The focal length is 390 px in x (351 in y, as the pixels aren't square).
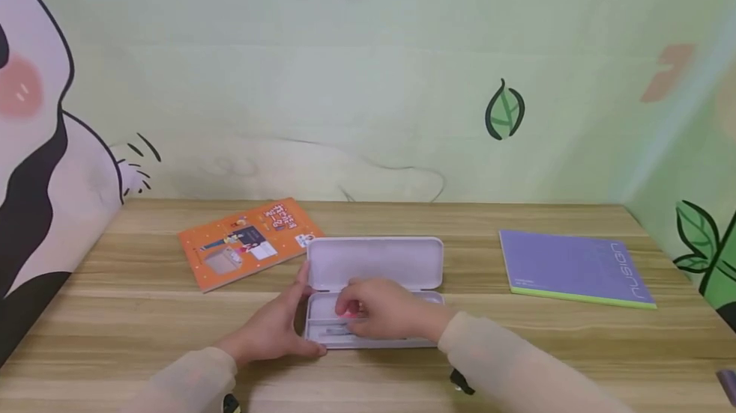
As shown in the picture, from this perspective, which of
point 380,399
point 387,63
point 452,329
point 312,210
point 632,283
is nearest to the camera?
point 452,329

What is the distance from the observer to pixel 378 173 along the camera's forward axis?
29.30 inches

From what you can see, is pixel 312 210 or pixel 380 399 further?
pixel 312 210

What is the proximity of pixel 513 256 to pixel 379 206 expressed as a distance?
27.1 cm

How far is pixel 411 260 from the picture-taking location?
1.944 feet

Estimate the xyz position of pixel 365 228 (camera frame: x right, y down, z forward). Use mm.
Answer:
(-5, 45, 737)

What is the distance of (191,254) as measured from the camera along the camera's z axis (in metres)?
0.644

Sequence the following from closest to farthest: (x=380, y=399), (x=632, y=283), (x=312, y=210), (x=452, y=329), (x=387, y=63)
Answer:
(x=452, y=329) < (x=380, y=399) < (x=387, y=63) < (x=632, y=283) < (x=312, y=210)

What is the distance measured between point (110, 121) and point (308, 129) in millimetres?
335

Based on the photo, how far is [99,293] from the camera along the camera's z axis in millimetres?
587

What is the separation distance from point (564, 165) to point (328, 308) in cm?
51.8

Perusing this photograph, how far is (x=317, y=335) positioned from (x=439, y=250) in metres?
0.222

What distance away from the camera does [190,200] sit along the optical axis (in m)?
0.776

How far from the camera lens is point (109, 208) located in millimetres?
725

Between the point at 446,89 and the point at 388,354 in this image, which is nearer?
the point at 388,354

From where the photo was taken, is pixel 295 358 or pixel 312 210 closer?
pixel 295 358

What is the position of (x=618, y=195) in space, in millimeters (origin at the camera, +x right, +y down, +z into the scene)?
(499, -24, 801)

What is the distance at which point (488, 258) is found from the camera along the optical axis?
0.681 meters

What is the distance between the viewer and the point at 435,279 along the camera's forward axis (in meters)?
0.599

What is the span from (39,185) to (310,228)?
0.412 metres

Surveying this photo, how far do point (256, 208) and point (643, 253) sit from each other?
707 millimetres

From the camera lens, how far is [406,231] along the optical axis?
73.1 centimetres

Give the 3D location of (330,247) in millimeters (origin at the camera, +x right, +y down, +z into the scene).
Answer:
(-57, 69, 587)
